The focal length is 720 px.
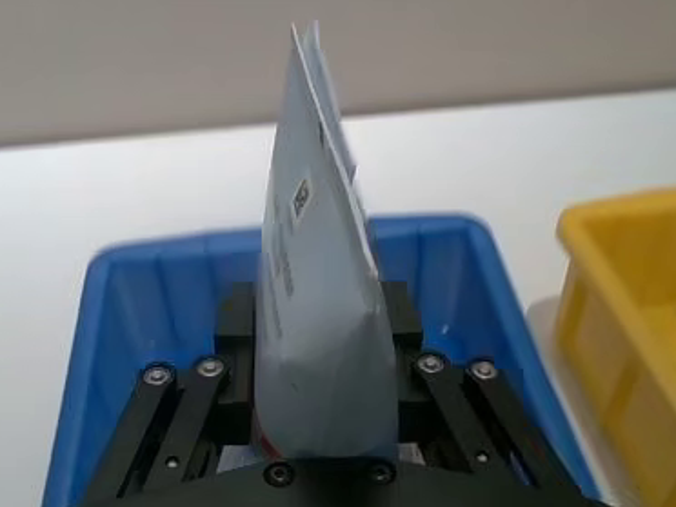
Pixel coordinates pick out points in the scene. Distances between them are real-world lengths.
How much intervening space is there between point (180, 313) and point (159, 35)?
0.225 metres

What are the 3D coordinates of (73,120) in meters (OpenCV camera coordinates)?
(-0.196, -0.098, 0.517)

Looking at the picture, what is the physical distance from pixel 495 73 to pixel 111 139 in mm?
294

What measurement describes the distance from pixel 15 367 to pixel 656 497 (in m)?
0.337

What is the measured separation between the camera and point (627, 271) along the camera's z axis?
0.372 m

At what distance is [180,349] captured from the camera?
14.33 inches

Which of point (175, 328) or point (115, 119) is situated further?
point (115, 119)

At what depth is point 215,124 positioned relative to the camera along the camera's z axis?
53.7 cm

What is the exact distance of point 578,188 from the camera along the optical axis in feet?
1.638

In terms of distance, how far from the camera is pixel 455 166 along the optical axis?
0.516 meters

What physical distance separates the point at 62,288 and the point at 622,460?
341 mm

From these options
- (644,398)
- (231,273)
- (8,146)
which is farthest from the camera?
(8,146)

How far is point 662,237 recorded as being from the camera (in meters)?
0.362

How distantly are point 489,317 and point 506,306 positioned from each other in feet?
0.033

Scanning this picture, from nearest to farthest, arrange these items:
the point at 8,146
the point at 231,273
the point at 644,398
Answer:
the point at 644,398
the point at 231,273
the point at 8,146

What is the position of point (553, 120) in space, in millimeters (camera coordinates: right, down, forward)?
(163, -101, 554)

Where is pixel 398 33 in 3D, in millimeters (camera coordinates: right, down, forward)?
(43, -156, 508)

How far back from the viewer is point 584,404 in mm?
357

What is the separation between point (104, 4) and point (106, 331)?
0.824 feet

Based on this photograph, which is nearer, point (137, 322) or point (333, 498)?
point (333, 498)

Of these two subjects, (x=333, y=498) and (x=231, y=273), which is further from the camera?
(x=231, y=273)

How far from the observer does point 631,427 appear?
12.39 inches

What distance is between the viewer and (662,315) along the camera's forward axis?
39.7cm
